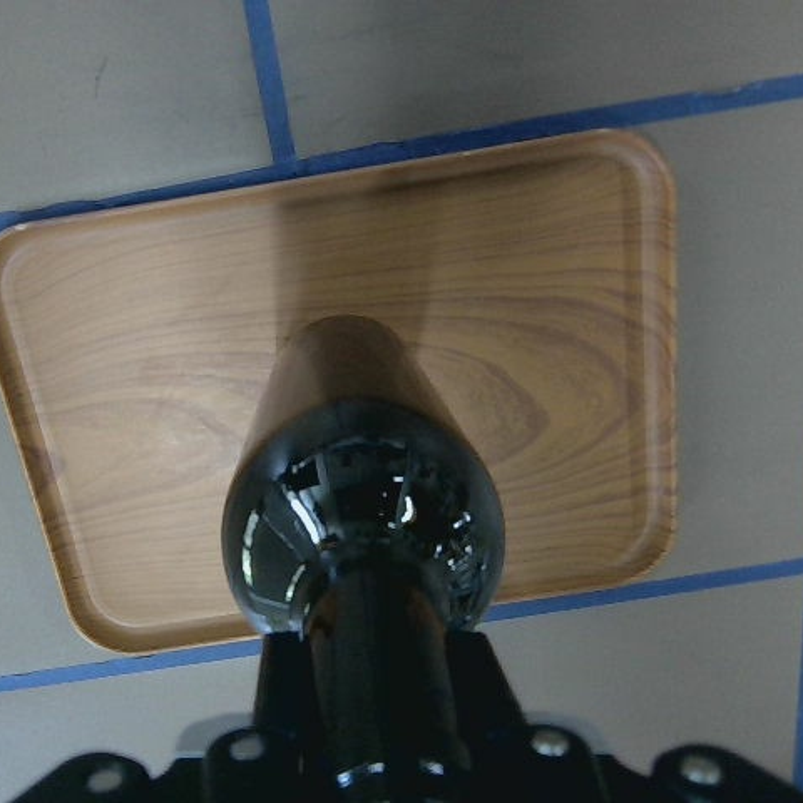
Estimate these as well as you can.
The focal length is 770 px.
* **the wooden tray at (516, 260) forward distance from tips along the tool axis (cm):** 20
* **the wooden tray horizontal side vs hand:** right
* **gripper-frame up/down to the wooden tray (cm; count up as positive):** 10
